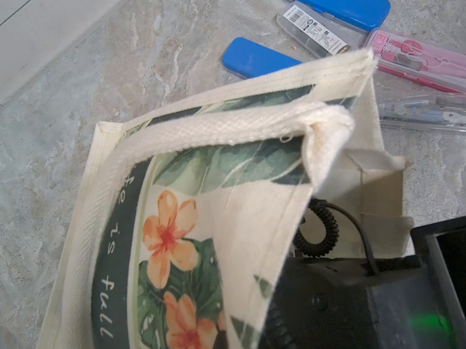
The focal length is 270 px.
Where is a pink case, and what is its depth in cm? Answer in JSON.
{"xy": [438, 67], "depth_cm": 35.2}
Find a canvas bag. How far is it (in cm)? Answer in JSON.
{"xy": [202, 178], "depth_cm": 11.4}
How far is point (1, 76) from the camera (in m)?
0.462
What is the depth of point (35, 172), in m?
0.415
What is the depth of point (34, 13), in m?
0.440
